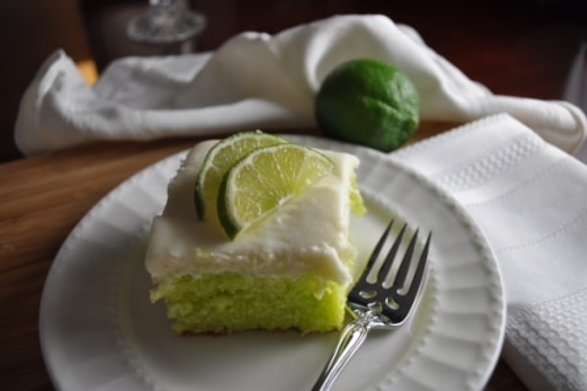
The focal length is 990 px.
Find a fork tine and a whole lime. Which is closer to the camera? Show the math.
Fork tine: at (419, 268), depth ~ 44.1 cm
Whole lime: at (368, 104), depth ~ 50.9 cm
Comparison: 44.1 < 50.9
Answer: fork tine
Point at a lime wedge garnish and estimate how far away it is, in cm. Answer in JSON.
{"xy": [267, 183], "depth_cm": 42.8}
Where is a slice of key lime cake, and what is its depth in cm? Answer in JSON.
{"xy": [256, 236], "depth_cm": 41.6}
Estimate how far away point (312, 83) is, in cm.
56.3
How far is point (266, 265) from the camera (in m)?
0.414
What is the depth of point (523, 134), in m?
0.525
